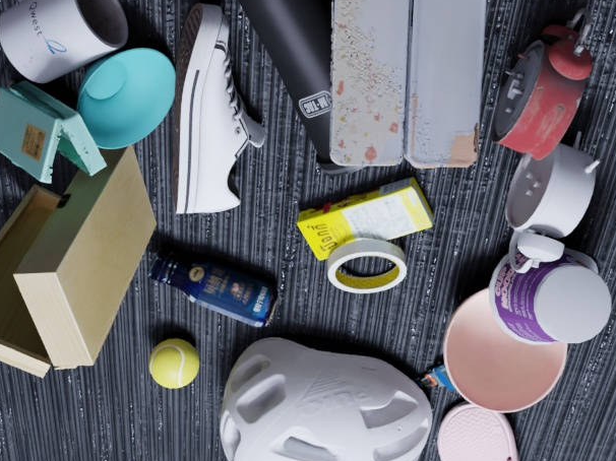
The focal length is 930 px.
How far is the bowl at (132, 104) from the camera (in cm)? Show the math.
Edge pixels: (124, 50), (124, 147)
Real size: about 10.4 cm
Size in pixels = 147 - 50 = 97 px
Depth = focal length * real size / size in pixels = 930 * 10.4 / 97 = 99.7 cm
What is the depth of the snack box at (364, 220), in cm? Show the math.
Edge pixels: (304, 239), (426, 200)
Real size: about 15.0 cm
Size in pixels = sqrt((426 - 304)^2 + (239 - 200)^2) = 128 px
Depth = focal length * real size / size in pixels = 930 * 15.0 / 128 = 109.0 cm
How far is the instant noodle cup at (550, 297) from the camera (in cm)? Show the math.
Edge pixels: (490, 295), (611, 295)
Real size: about 13.4 cm
Size in pixels = 611 - 490 = 121 px
Depth = focal length * real size / size in pixels = 930 * 13.4 / 121 = 103.0 cm
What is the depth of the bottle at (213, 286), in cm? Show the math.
Edge pixels: (152, 262), (275, 309)
Real size: about 16.2 cm
Size in pixels = sqrt((275 - 152)^2 + (309 - 262)^2) = 132 px
Depth = focal length * real size / size in pixels = 930 * 16.2 / 132 = 114.1 cm
